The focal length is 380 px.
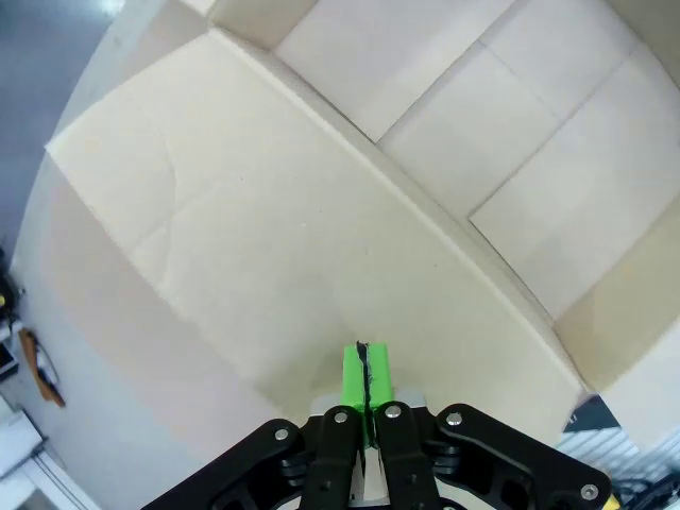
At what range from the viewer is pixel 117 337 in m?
0.444

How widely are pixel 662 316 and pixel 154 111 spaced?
13.60 inches

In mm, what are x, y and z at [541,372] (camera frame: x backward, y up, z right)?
(-213, -62, 122)

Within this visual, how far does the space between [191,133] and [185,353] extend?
0.309m

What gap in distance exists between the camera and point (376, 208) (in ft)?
0.678

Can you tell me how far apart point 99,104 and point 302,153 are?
121 millimetres

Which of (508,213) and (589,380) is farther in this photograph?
(508,213)

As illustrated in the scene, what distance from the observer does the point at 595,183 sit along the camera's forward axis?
10.60 inches

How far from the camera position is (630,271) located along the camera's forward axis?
0.856ft

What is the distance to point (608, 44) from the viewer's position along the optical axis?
229mm

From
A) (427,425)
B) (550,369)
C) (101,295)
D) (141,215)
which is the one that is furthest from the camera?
(101,295)

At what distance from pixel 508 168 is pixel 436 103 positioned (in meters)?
0.079

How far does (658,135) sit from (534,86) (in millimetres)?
126

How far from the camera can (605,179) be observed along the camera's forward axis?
0.266m

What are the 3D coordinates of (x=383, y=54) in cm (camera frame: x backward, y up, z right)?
(-27.9, 17.9, 3.1)

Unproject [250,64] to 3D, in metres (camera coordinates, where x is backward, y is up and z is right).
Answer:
(-0.206, 0.128, -0.059)

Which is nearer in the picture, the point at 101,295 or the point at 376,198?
the point at 376,198

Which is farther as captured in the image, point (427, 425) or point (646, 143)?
point (646, 143)

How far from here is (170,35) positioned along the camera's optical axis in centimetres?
31.1

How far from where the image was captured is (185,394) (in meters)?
0.442

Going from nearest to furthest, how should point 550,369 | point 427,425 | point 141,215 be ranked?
point 427,425 < point 141,215 < point 550,369

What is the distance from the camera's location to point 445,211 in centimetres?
30.7

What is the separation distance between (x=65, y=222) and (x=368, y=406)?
49.4 cm
